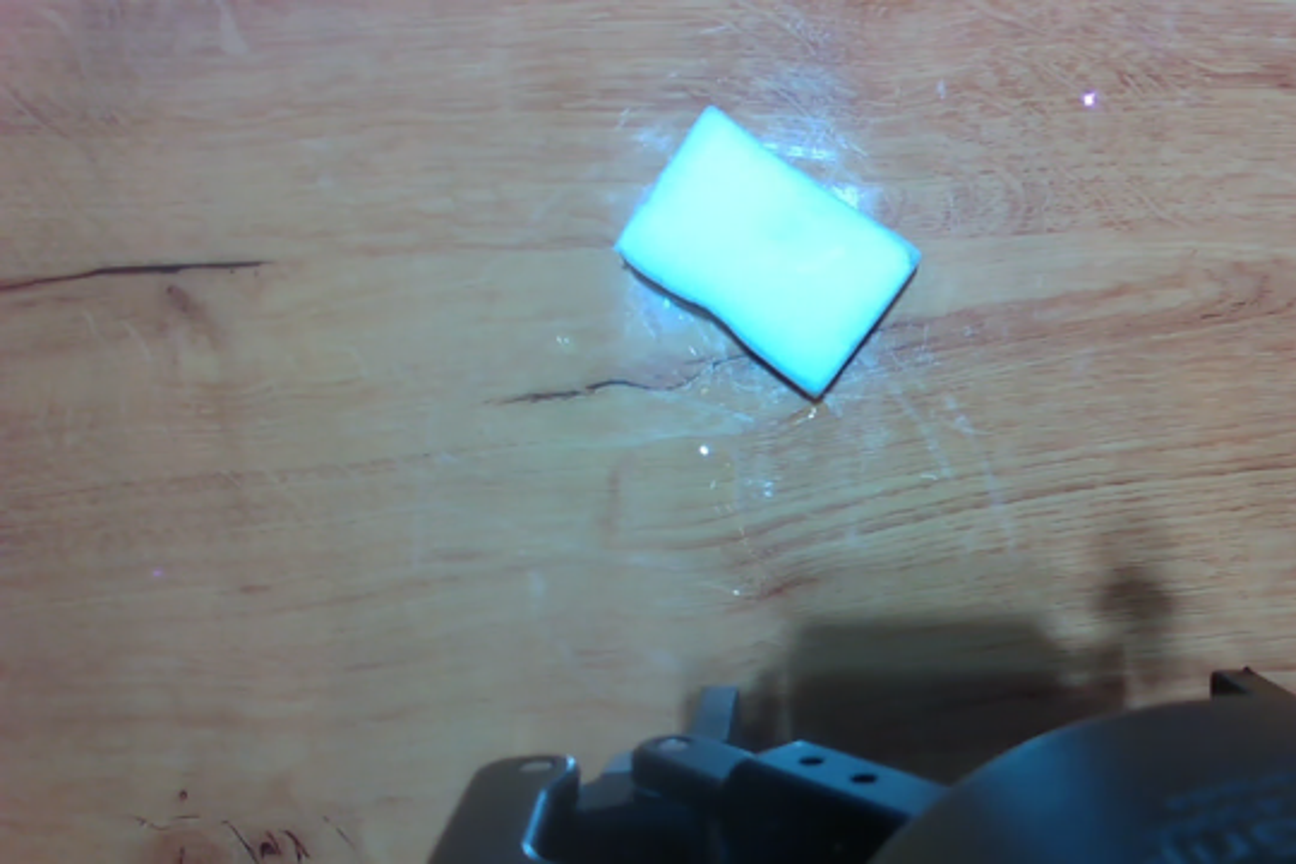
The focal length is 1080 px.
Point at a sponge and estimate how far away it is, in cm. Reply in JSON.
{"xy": [745, 238], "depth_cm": 39.8}
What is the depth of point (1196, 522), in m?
0.428
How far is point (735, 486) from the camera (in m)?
0.428
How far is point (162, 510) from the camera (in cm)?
42.8
